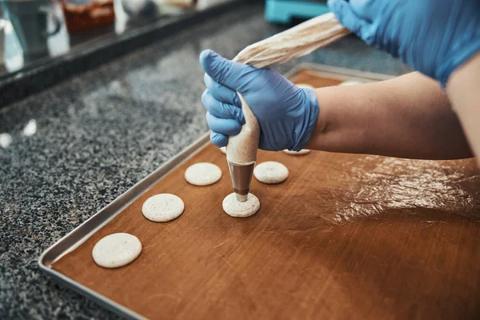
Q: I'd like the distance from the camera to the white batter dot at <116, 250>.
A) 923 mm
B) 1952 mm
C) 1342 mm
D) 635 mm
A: D) 635 mm
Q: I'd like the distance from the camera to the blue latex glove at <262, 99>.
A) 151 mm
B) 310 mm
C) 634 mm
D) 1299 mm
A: C) 634 mm
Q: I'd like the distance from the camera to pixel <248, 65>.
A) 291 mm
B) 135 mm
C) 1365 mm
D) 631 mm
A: D) 631 mm
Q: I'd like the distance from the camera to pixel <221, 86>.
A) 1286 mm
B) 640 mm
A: B) 640 mm
